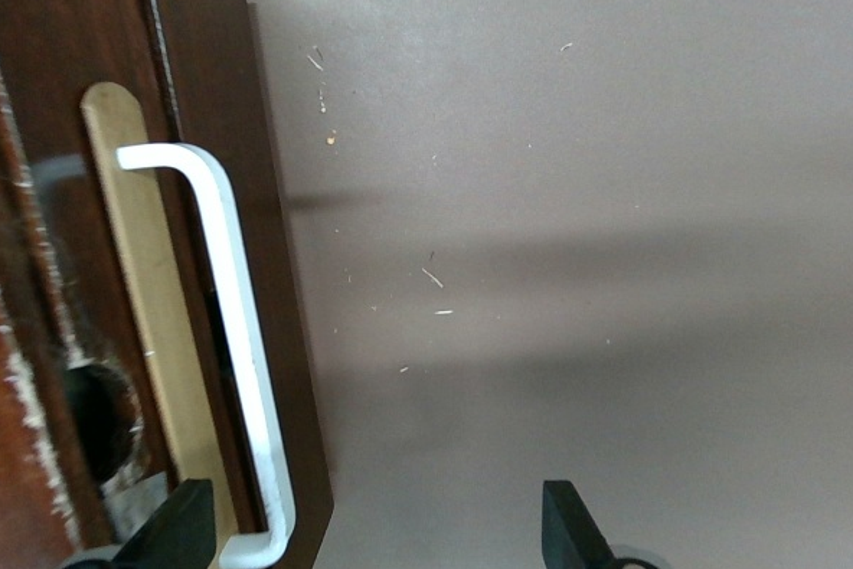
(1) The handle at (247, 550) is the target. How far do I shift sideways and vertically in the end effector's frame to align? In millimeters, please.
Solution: left 51, down 40
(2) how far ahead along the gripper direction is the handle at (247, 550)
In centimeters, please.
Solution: 3.6
